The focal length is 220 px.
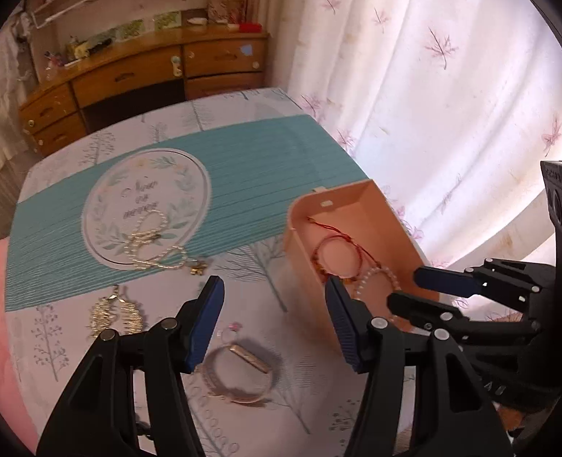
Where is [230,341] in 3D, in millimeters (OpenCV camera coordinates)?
(-48, 111, 195)

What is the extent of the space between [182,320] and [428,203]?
18.14 inches

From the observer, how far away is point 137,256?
221 millimetres

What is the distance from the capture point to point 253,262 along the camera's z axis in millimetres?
241

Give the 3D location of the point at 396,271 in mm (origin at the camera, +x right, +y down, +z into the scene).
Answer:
(147, 56, 254)

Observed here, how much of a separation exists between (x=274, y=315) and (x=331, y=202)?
145 millimetres

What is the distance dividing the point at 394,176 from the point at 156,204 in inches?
17.19

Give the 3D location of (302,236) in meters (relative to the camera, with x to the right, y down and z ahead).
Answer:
(0.025, 0.009, 0.260)

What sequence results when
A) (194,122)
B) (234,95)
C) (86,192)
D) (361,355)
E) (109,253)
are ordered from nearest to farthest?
(361,355), (109,253), (86,192), (194,122), (234,95)

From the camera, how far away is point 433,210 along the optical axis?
13.82 inches

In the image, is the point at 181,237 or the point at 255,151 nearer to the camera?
the point at 181,237

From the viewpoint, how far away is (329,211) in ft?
0.942

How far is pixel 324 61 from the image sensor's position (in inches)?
20.16

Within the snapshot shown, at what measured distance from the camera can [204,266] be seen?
0.755 feet

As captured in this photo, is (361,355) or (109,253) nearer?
(361,355)

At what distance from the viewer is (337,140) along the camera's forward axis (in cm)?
58.6

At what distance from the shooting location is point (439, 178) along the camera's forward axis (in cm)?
33.4

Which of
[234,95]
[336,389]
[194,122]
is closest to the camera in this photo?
[336,389]

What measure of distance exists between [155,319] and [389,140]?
0.466 m

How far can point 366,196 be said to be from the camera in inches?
11.12

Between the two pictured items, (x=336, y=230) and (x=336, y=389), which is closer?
(x=336, y=389)

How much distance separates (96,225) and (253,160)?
25.1cm

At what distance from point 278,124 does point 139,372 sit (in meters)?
0.431
